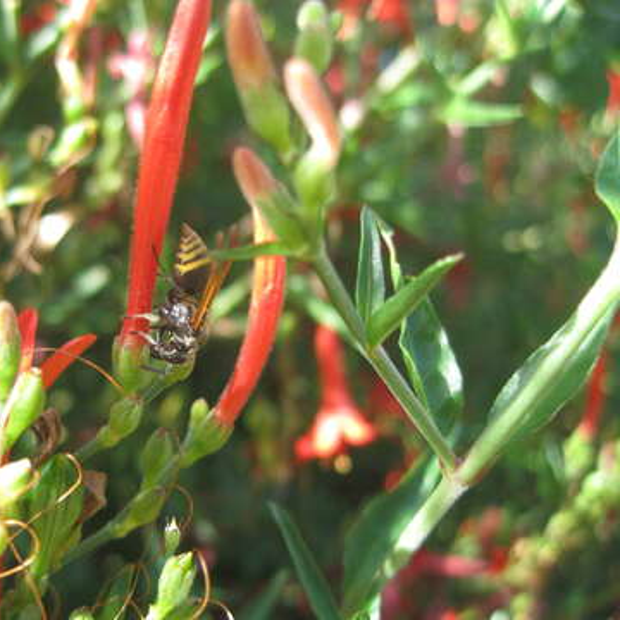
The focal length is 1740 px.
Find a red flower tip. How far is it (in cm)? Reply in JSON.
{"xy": [255, 328], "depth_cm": 18.4}
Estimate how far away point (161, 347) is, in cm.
18.2
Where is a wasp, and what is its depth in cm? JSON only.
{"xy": [186, 300], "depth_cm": 18.6}
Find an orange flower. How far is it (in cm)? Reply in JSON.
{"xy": [333, 407], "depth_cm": 27.9}
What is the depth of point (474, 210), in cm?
31.0
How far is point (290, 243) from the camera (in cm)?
15.9
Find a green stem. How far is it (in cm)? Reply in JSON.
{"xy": [383, 362], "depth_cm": 16.8}
